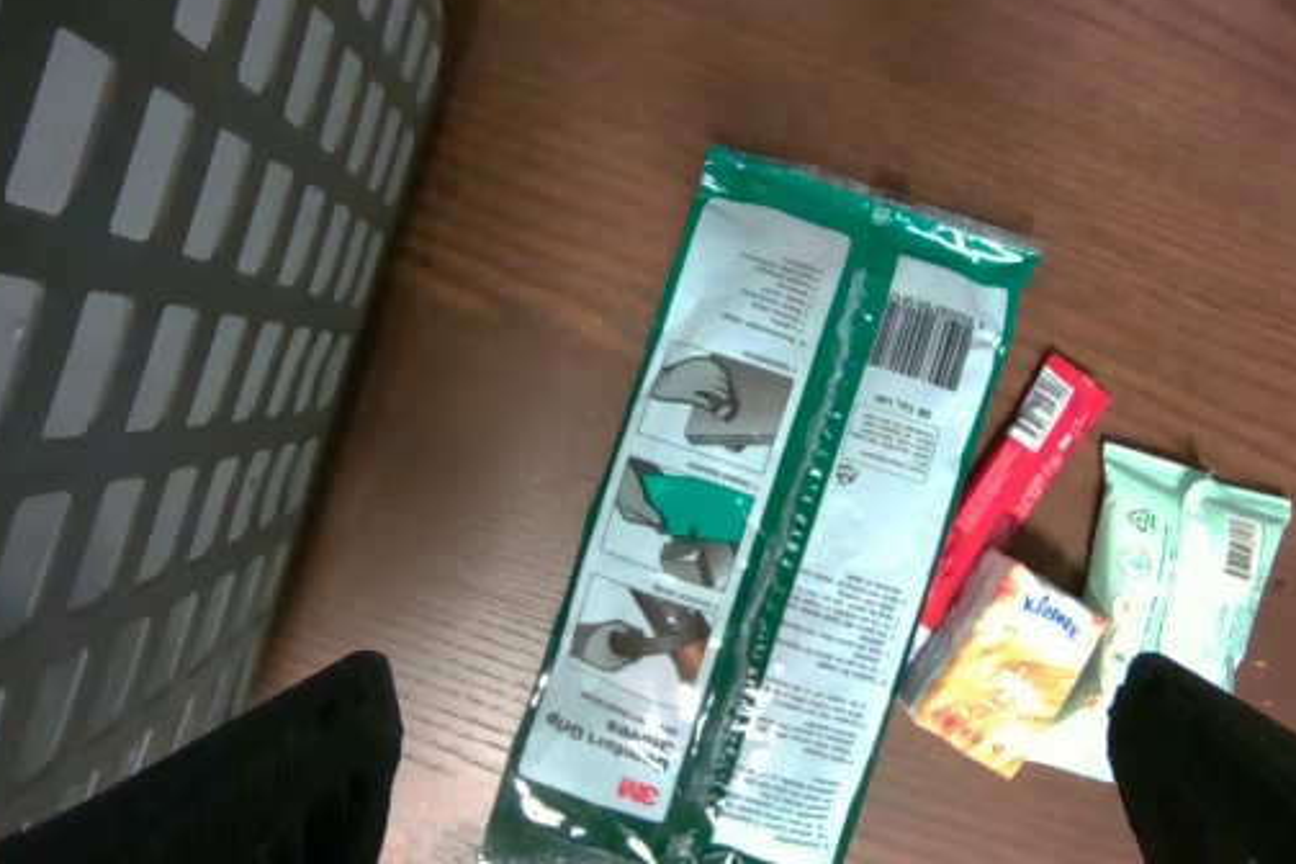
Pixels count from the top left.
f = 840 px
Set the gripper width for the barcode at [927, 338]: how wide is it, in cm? Just about 3.4 cm.
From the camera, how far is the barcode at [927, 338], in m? The depth is 0.328 m.
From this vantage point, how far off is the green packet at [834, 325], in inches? Estimated at 12.8 in.
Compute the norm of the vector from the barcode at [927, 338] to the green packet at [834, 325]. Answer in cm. That's roughly 3.7 cm.
